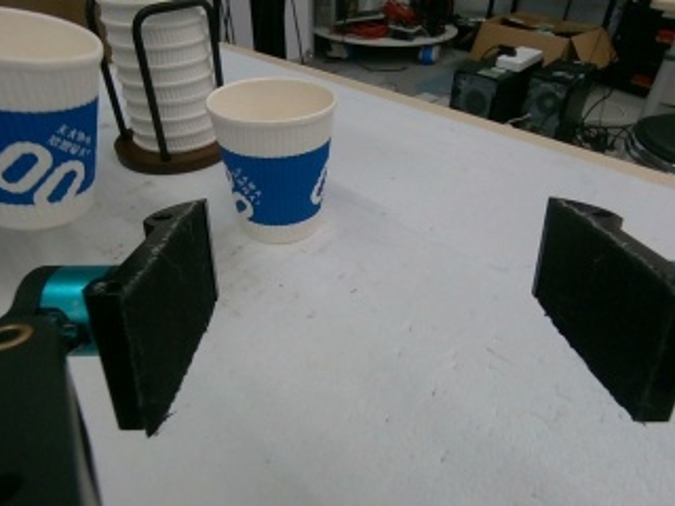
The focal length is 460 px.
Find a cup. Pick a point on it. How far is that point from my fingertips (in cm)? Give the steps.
Where the fingertips would meet: at (375, 287), depth ≈ 11.2 cm
Cup: at (268, 148), depth ≈ 26.2 cm
Ahead = object depth − fingertip depth = 26.2 − 11.2 = 15.0 cm
Right of the fingertips ≈ -4.9 cm
Down from the fingertips ≈ -6.8 cm
Distance = √(ahead² + right² + down²) = √(15.0² + (-4.9)² + (-6.8)²) = 17.2 cm
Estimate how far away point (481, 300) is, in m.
0.272
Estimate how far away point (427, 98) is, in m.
2.562
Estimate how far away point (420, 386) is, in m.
0.225
